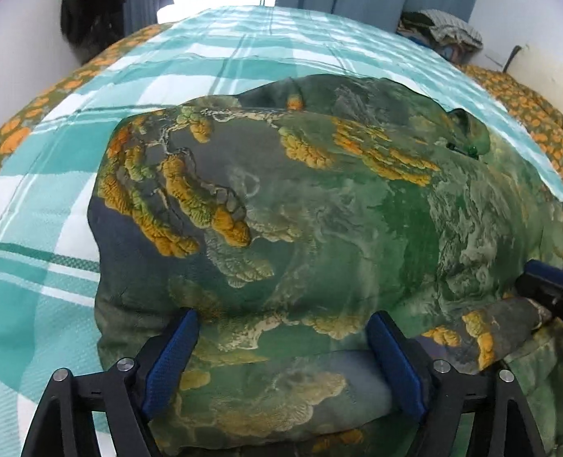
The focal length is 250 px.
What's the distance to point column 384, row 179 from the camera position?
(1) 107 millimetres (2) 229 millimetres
1

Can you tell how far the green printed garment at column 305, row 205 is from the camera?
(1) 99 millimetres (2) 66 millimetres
1

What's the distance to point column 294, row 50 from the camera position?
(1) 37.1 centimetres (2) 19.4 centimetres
1

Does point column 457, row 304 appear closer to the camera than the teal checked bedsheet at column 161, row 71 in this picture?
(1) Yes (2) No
1

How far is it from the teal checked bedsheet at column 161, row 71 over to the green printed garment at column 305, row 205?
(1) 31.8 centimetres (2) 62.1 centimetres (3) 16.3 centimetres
1

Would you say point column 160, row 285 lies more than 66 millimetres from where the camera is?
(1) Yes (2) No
1

